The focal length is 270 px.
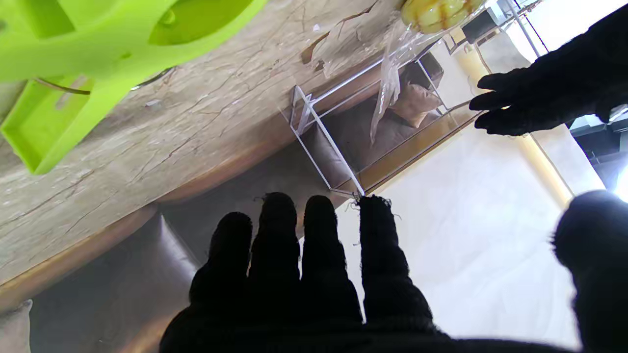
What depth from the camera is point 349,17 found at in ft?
0.823

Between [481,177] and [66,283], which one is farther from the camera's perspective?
[481,177]

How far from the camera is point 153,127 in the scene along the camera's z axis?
0.741ft

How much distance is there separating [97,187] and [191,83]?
18.0 cm

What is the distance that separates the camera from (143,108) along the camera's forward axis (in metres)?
0.190

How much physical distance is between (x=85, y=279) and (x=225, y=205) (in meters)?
0.250

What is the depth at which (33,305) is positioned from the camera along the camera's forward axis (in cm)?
39.7

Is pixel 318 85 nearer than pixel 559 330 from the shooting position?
Yes

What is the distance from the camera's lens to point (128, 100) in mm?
170

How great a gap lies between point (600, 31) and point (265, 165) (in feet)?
1.755

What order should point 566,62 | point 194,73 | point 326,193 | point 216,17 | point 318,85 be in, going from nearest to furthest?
1. point 216,17
2. point 194,73
3. point 566,62
4. point 318,85
5. point 326,193

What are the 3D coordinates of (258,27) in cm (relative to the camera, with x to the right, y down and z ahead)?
(-3.7, -10.0, 18.1)

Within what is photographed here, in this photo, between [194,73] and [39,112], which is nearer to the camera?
[39,112]

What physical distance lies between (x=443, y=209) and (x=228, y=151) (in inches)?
25.68

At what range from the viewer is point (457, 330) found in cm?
70.5

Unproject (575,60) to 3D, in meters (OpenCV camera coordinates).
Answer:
(0.245, -0.108, 0.246)

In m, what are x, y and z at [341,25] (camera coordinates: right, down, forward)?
(0.027, -0.145, 0.257)

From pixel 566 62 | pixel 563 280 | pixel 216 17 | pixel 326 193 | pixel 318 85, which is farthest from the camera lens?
pixel 563 280

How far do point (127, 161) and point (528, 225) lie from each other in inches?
43.87

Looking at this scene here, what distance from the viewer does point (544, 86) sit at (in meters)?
0.264

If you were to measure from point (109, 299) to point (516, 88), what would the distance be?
639 mm

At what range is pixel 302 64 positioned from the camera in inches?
11.43

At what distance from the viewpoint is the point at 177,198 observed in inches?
20.38
